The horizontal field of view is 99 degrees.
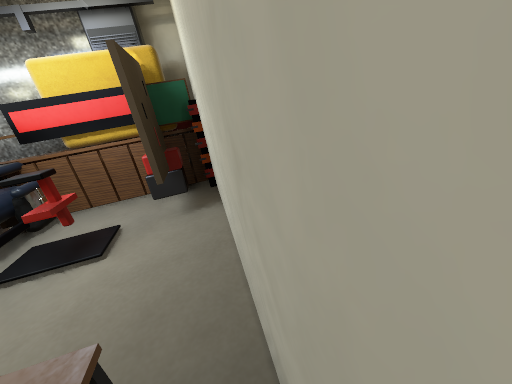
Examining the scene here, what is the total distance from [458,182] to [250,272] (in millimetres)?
1410

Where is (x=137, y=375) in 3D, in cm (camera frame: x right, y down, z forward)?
(-80.9, 125.2, 149.5)

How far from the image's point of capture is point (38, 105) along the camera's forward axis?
393.7cm

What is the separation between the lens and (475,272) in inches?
3.48

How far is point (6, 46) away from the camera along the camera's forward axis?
424.1 cm

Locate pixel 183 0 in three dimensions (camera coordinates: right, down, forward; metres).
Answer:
(-0.380, -1.004, 1.149)

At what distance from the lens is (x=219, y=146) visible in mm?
1265

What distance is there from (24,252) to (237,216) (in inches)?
166.58

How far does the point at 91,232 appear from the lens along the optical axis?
3505 mm

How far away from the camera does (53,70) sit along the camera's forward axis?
3.88 meters

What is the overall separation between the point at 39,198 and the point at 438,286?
5650mm

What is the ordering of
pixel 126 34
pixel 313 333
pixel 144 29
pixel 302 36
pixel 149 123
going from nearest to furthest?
pixel 302 36 < pixel 313 333 < pixel 149 123 < pixel 126 34 < pixel 144 29

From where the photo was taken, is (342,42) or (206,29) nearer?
(342,42)

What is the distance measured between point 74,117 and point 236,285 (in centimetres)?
443.1

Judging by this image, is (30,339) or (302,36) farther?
(30,339)

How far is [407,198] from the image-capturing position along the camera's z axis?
11.1 cm

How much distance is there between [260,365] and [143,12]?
620.2 cm

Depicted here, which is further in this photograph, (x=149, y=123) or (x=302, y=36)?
(x=149, y=123)

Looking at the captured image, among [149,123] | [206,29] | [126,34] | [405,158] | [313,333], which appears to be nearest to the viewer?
[405,158]

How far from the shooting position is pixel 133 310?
2019mm

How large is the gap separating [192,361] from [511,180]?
6.364 ft

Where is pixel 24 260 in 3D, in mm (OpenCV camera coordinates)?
(-3202, 947, 3030)

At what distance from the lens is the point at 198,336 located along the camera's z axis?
66.17 inches
